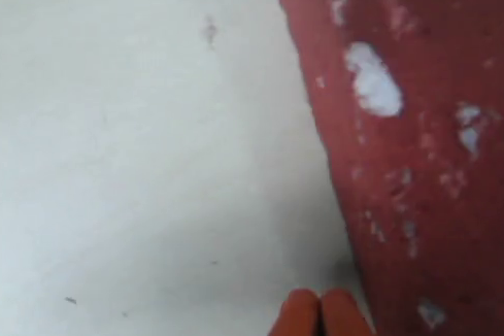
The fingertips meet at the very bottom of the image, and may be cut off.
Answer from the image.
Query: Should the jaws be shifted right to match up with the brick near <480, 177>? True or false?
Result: True.
